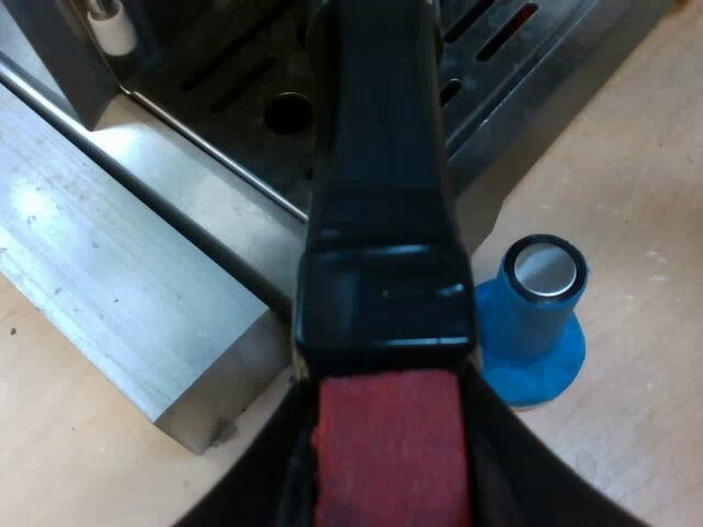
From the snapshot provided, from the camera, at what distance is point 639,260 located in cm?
27.2

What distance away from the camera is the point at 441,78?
24.7 cm

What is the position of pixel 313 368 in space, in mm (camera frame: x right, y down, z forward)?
(-6, 12, 89)

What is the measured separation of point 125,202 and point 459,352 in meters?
0.180

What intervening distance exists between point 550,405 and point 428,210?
0.555 feet

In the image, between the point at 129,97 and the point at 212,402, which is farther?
the point at 129,97

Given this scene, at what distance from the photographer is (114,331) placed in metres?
0.216

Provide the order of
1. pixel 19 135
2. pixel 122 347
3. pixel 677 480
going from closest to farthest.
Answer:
pixel 122 347 → pixel 677 480 → pixel 19 135

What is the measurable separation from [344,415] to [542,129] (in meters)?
0.199

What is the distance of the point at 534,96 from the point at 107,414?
0.200 metres

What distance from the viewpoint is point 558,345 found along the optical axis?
0.240m

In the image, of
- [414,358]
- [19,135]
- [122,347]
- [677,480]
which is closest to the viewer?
[414,358]

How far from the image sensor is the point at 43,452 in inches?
9.88

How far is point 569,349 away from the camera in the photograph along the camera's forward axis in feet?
0.794

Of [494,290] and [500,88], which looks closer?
[494,290]

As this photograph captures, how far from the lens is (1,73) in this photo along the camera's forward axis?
27.0 centimetres

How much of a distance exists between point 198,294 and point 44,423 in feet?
0.299

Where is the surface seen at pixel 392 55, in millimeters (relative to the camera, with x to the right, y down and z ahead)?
(6, -39, 115)

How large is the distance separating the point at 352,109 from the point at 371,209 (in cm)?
2.0

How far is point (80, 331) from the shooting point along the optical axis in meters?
0.216

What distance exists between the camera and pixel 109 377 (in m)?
0.210

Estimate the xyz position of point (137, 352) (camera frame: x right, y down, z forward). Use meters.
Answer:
(-0.070, 0.023, 0.212)

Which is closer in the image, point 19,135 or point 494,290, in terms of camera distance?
point 494,290
